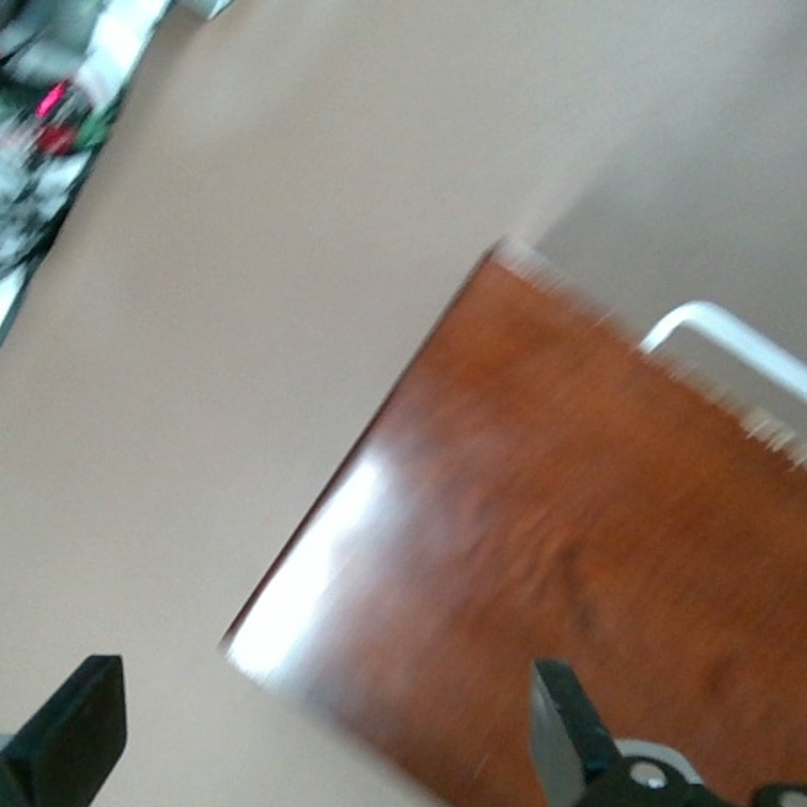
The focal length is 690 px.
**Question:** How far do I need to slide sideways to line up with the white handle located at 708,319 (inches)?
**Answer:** 10.0 to the right

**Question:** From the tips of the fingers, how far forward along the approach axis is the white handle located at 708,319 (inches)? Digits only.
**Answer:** 13.7

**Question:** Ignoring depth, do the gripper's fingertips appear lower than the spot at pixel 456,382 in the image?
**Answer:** yes

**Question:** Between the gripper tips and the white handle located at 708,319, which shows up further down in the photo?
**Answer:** the gripper tips

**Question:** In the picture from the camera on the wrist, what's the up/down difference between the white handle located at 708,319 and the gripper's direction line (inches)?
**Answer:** 4.6 up

